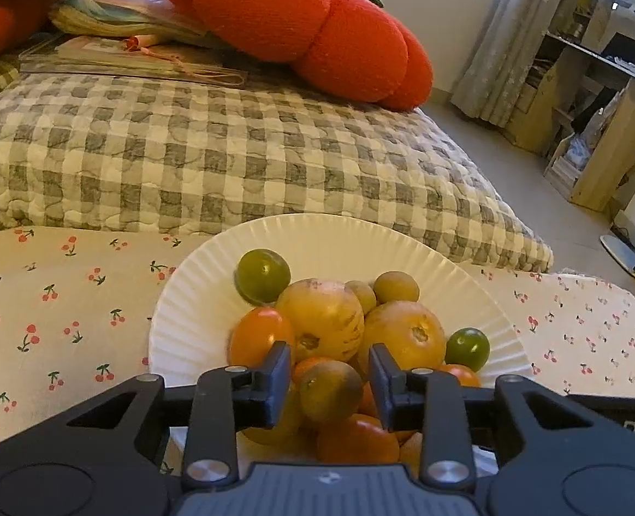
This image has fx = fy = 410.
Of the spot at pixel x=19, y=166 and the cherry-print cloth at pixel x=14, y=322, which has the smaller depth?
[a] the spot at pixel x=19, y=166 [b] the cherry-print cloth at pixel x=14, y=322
b
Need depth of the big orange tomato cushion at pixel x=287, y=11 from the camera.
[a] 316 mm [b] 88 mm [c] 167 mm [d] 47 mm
a
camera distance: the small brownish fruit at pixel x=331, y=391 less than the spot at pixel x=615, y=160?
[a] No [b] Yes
b
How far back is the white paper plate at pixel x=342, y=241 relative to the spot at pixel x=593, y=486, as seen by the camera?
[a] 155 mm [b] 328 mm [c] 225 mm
c
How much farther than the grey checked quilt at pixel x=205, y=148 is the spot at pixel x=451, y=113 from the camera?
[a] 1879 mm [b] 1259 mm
a
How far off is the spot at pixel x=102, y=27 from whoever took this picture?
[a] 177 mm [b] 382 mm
b
